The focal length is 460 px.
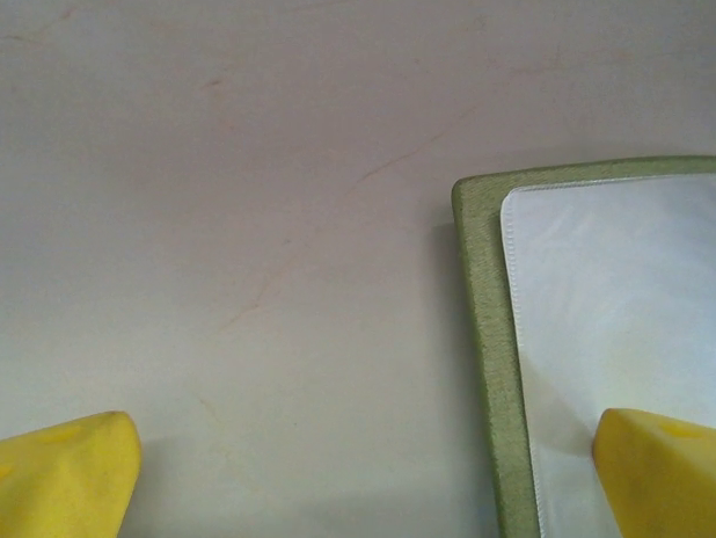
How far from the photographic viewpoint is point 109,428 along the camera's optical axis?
0.280 ft

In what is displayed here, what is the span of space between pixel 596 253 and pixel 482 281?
0.099ft

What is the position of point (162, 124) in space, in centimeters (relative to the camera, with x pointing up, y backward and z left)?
(3.6, -11.4, 4.9)

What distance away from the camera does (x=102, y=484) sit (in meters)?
0.083

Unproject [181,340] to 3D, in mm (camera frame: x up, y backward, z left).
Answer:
(-17, -109, 42)

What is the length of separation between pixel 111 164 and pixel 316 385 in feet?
0.245

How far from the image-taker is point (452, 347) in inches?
4.33

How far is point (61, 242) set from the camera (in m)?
0.110

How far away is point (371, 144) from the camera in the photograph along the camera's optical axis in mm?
115

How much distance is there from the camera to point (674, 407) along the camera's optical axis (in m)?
0.110

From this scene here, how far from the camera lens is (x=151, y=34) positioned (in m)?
0.116

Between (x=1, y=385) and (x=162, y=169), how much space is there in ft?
0.208

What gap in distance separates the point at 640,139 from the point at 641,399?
0.066 metres

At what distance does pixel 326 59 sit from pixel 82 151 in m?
0.065

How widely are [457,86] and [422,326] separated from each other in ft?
0.204

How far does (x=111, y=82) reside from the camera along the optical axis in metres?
0.114

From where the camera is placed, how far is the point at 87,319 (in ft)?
0.356

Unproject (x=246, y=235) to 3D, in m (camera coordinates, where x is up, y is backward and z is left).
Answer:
(0.008, -0.112, 0.027)
